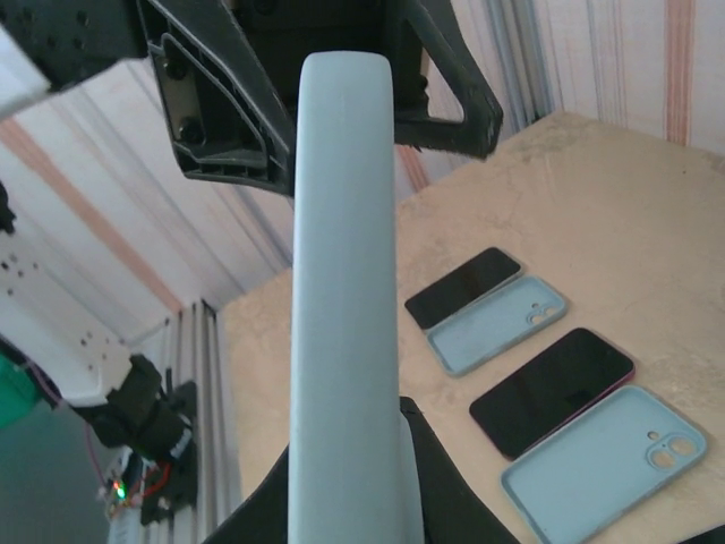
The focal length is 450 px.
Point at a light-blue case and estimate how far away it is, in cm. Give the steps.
Pixel: (578, 481)
Edge pixels: (525, 518), (674, 412)
Span in the image = sqrt((674 - 525)^2 + (518 - 412)^2) = 183 px
True span ≈ 14.9 cm
Distance = focal length * true span / span in the image = 450 * 14.9 / 183 = 36.6 cm
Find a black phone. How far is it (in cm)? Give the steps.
Pixel: (580, 368)
Edge pixels: (488, 435), (612, 346)
Span in the image = sqrt((612 - 488)^2 + (435 - 346)^2) = 153 px
True span ≈ 14.6 cm
Distance = focal length * true span / span in the image = 450 * 14.6 / 153 = 42.9 cm
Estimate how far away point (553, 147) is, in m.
0.722
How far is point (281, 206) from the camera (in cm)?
81.2
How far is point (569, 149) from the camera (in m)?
0.701
